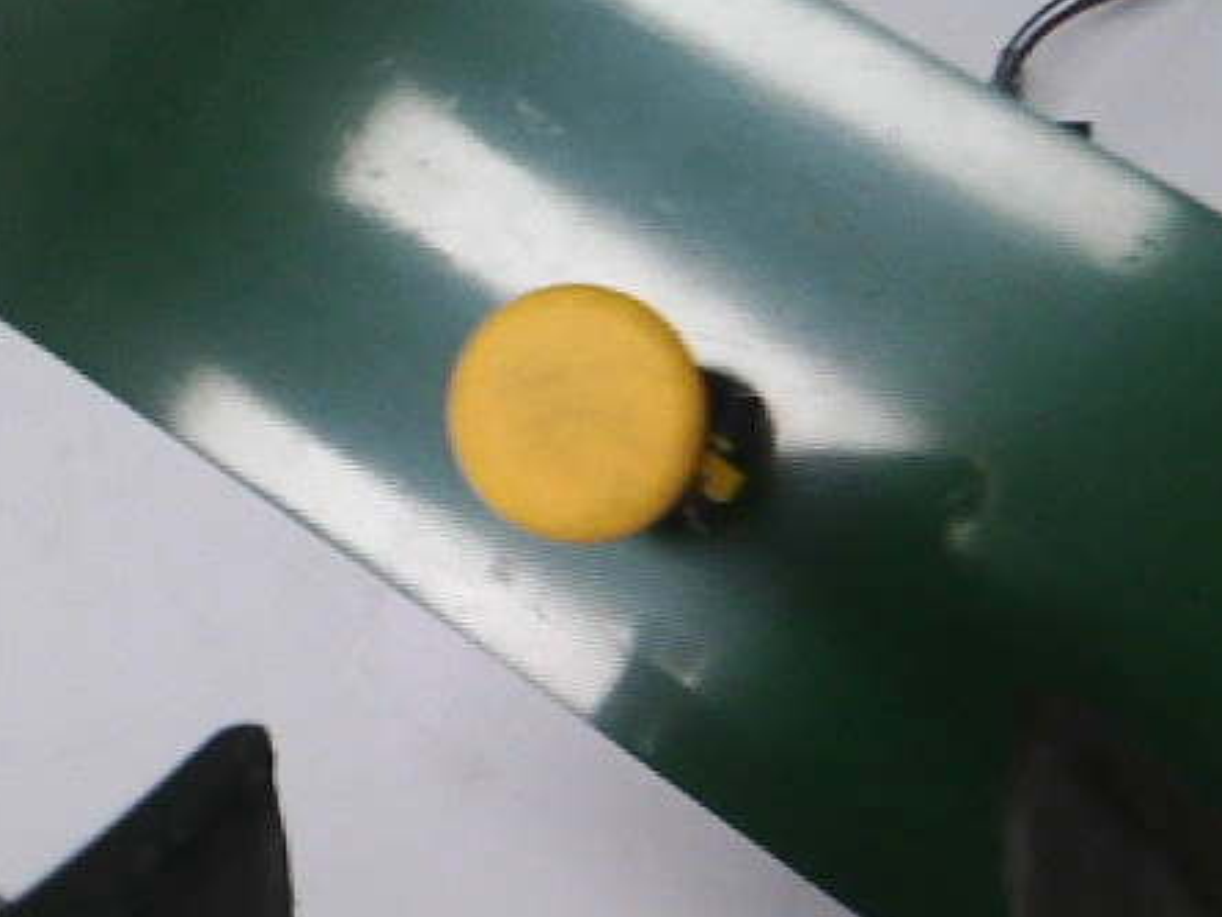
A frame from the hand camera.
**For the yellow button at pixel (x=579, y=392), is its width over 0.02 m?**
yes

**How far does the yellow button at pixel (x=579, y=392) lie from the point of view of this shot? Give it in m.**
0.170 m

